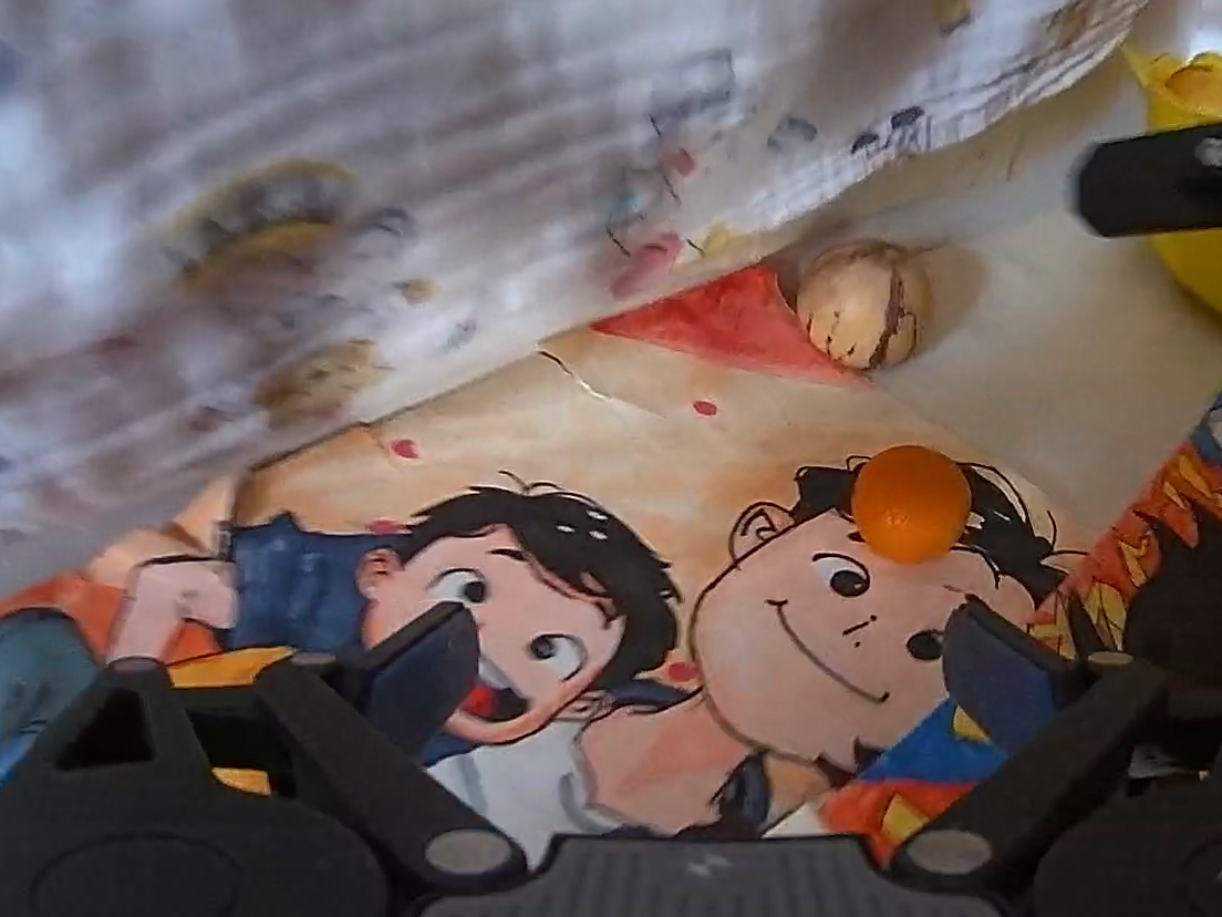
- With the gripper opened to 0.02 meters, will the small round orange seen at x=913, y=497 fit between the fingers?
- no
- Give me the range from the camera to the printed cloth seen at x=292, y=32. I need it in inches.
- Roughly 4 inches.
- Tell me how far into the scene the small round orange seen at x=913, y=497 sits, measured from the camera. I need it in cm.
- Roughly 22 centimeters from the viewpoint.
